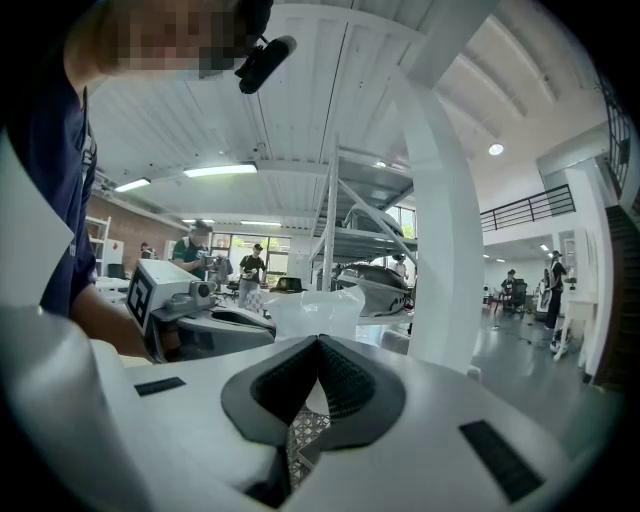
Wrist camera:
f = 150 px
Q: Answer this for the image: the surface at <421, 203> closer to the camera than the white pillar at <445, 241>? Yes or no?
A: No
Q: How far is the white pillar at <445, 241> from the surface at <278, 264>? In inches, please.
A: Best guess: 162.3 in.
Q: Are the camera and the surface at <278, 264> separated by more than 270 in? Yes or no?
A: No
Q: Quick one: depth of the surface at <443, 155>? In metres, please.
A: That's 0.502 m.
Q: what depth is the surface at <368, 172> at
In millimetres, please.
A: Estimated at 851 mm.
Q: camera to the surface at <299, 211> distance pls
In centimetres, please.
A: About 371.9 cm from the camera.
